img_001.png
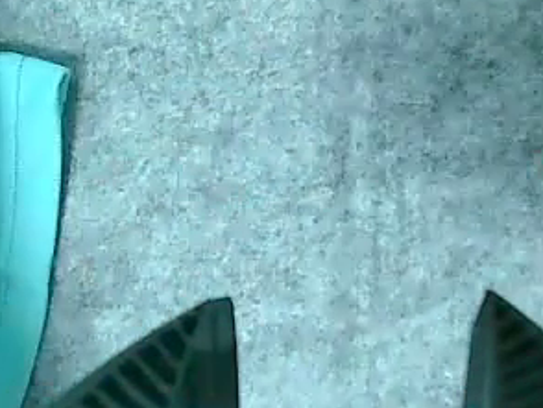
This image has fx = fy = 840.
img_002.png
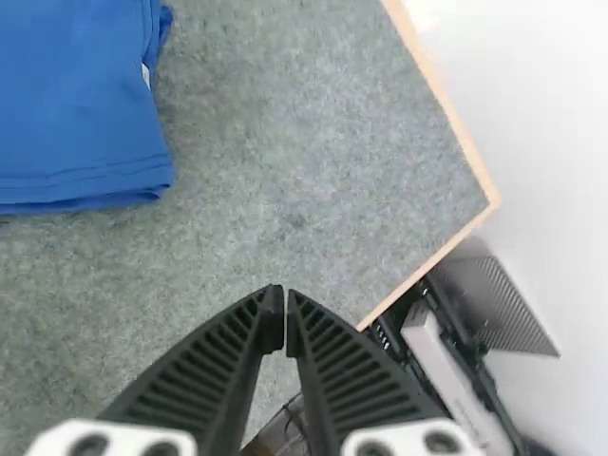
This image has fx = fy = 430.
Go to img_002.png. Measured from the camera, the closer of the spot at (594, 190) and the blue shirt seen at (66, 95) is the blue shirt seen at (66, 95).
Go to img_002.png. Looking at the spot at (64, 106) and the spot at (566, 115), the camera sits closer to the spot at (64, 106).
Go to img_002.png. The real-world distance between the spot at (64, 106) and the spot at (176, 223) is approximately 100 mm.
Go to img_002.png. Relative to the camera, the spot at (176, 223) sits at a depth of 307 mm.
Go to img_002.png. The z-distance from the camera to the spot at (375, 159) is 380 mm.
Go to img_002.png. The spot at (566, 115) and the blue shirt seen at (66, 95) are 574 mm apart.
